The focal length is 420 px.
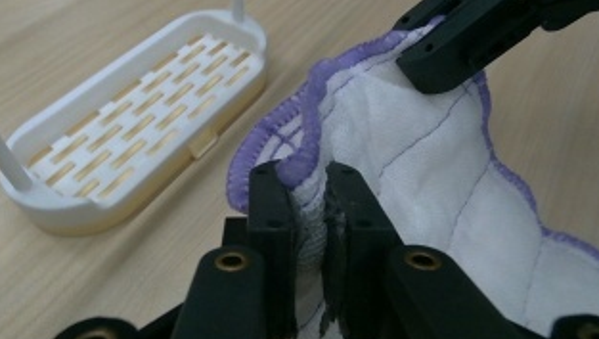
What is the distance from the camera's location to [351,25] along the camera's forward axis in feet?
0.986

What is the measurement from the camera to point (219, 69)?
245mm

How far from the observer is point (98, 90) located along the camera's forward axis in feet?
0.714

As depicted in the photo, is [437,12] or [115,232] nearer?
[437,12]

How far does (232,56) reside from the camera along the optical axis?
252 millimetres

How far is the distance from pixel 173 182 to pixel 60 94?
0.100 metres

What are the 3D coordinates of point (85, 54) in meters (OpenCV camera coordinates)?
(-0.142, -0.076, 0.264)

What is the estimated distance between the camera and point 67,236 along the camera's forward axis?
0.612 feet

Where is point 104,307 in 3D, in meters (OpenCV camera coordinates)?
(-0.083, 0.058, 0.170)

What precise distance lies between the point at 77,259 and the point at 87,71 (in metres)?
0.131

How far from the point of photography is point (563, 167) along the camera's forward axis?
0.772 feet

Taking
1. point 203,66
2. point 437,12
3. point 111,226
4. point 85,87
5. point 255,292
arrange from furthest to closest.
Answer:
point 203,66, point 85,87, point 111,226, point 437,12, point 255,292

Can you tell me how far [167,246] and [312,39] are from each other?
175 millimetres

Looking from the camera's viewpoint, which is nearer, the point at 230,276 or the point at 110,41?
the point at 230,276

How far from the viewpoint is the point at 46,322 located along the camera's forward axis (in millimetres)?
164

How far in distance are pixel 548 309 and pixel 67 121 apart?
0.235 m

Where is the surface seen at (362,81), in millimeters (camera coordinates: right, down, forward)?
(20, -28, 135)

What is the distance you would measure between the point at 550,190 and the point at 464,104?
11.0 cm

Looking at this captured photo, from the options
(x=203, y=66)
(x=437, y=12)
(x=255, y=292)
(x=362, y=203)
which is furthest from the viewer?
(x=203, y=66)

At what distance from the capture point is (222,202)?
0.205m

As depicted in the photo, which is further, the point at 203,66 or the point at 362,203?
the point at 203,66

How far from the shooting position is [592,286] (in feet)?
0.578

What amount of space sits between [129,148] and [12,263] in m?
0.074
